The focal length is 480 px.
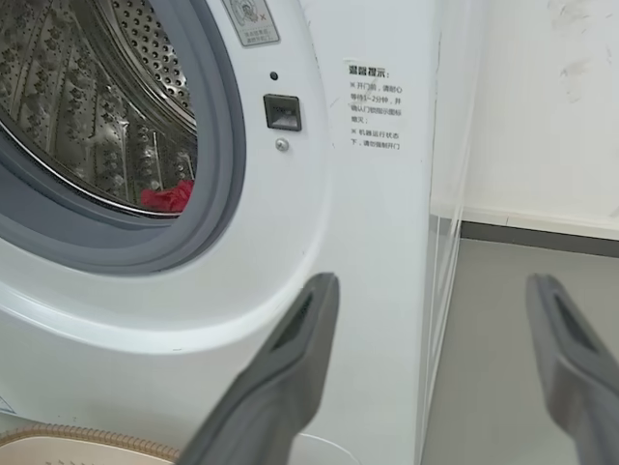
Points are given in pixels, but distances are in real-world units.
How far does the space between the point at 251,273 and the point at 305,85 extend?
0.569 ft

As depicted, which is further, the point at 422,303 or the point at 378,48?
the point at 422,303

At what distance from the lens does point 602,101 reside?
2.407ft

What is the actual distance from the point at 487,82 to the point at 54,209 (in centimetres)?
63.5

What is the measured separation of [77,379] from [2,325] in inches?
3.60

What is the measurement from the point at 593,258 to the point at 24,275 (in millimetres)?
911

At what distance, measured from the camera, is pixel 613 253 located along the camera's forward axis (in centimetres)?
86.0

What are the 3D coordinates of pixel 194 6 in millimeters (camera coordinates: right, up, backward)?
(-65, 132, -307)

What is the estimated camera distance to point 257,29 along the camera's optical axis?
0.973 feet

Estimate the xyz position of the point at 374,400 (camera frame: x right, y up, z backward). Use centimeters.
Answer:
(5.8, -15.5, -43.5)

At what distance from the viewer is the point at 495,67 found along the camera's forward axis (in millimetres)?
780

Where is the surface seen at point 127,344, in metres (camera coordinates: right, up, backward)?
(-0.174, -0.110, -0.513)

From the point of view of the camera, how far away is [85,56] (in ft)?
2.56

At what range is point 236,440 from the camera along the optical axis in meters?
0.07

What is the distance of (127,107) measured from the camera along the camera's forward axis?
2.632ft

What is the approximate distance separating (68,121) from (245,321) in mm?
450

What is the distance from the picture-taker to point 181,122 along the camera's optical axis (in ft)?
2.74

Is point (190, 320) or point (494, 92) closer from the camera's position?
point (190, 320)

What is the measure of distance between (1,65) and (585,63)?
80.2 cm

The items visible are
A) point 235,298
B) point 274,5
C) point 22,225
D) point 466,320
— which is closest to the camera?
point 274,5

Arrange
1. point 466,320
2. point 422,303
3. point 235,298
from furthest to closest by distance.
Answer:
point 466,320 > point 235,298 > point 422,303

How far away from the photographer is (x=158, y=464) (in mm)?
515

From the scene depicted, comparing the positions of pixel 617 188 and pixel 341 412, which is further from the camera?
pixel 617 188
